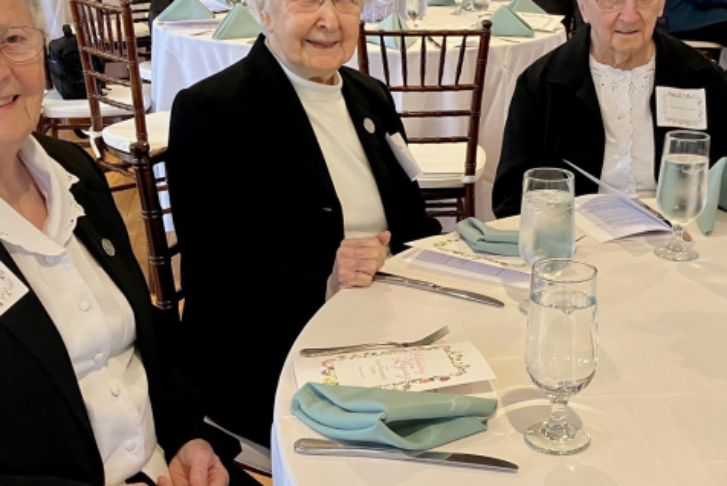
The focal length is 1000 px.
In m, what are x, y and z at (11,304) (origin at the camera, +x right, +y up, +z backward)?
(-0.46, -0.08, -1.35)

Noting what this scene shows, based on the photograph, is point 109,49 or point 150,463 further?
point 109,49

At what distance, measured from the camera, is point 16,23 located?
144 centimetres

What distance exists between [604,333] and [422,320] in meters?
0.27

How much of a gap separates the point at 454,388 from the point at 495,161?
2788 millimetres

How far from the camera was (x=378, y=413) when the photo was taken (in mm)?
1176

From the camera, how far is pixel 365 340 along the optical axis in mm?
1456

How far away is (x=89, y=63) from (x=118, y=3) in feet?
6.37

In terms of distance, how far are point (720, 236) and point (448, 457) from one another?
38.3 inches

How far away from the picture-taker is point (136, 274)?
163 centimetres

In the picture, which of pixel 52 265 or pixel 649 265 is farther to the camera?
pixel 649 265

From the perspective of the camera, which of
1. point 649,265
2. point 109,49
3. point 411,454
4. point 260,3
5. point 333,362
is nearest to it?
point 411,454

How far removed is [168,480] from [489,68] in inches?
106

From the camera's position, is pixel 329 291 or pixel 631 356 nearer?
pixel 631 356

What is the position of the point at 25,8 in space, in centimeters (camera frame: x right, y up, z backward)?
(-49, 34, -147)

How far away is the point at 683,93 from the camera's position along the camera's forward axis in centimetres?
236

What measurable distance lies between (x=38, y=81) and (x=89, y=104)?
3.00 metres

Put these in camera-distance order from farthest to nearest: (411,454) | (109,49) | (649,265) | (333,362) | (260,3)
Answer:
1. (109,49)
2. (260,3)
3. (649,265)
4. (333,362)
5. (411,454)

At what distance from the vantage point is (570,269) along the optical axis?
44.9 inches

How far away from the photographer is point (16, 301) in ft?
4.44

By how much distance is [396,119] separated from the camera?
224cm

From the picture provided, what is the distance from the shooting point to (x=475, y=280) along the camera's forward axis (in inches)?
66.1

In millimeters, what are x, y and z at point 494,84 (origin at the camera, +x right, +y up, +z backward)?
(519, 627, -3921)
